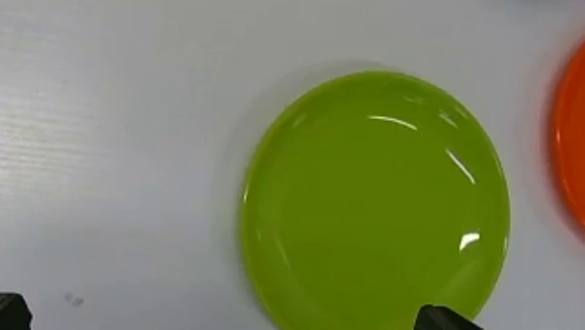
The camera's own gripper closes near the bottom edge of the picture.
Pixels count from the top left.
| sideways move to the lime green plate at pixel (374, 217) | 7.2 centimetres right. |
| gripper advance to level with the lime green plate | 16.3 centimetres. |
